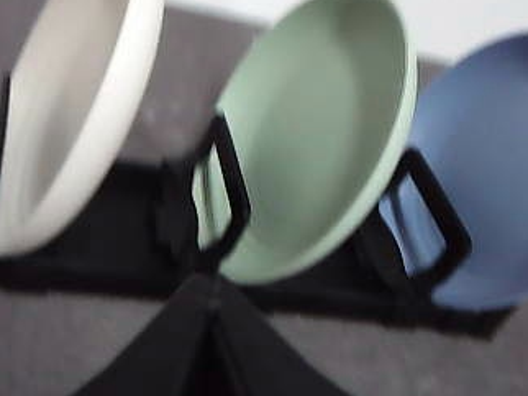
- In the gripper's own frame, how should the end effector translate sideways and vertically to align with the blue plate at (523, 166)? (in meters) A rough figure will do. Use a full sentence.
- Move the gripper 0.21 meters to the right and 0.12 meters down.
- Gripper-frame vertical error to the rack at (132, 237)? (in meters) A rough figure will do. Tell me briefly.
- Move the gripper 0.15 meters down.
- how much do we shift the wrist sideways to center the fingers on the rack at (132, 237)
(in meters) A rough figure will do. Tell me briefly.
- Best guess: 0.05 meters to the left.
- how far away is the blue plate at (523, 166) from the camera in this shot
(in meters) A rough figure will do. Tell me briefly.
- The depth is 0.51 meters.
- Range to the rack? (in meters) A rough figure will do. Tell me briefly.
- Somewhere near 0.48 meters.
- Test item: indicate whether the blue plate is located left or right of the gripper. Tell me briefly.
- Right for the blue plate.
